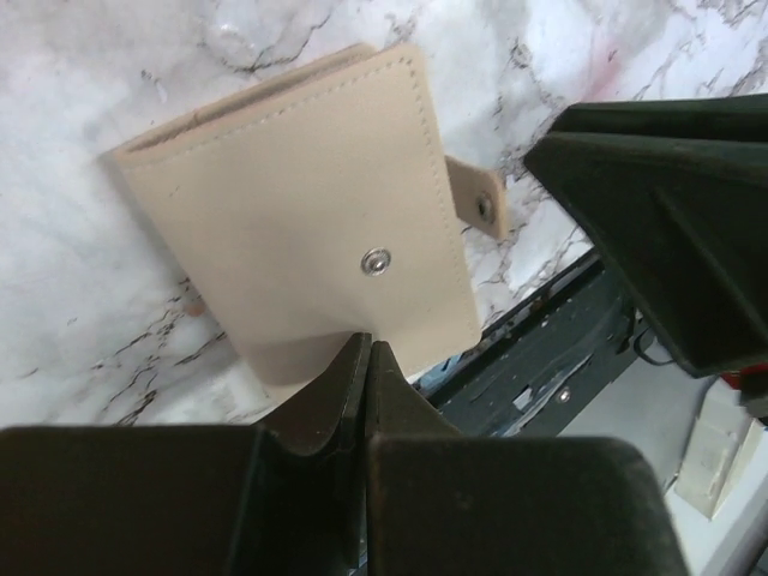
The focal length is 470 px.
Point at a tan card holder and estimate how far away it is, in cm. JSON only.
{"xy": [297, 195], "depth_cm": 11.5}
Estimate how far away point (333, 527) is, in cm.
6.5
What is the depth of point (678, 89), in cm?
27.5
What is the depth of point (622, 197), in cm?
12.7
